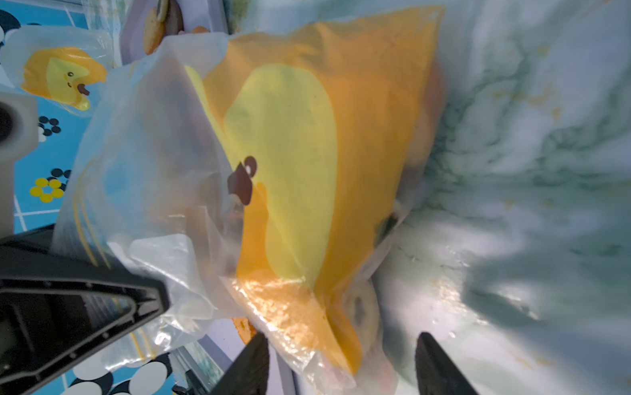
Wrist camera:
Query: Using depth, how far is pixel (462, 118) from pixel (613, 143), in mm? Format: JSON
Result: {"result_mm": 38}
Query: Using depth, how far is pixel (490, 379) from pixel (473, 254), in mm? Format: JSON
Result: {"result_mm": 46}
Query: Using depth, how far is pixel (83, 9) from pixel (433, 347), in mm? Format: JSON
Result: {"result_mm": 796}
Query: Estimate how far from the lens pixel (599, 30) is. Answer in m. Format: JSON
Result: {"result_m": 0.060}
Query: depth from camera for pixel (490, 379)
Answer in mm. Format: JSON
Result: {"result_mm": 96}
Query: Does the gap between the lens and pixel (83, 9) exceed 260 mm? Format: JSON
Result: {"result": true}
